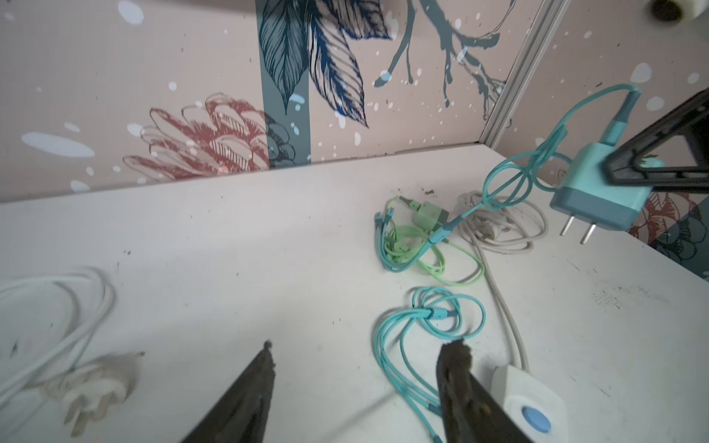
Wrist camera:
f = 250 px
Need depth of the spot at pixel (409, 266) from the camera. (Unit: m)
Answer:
0.342 m
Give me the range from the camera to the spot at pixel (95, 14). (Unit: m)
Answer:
0.298 m
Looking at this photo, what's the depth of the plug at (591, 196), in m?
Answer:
0.165 m
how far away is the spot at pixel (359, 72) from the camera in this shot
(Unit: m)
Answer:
0.490 m
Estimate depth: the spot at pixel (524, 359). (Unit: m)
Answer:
0.267 m
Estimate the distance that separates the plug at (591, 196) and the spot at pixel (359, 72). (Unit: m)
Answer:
0.437 m
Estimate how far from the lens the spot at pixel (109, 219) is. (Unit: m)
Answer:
0.324 m
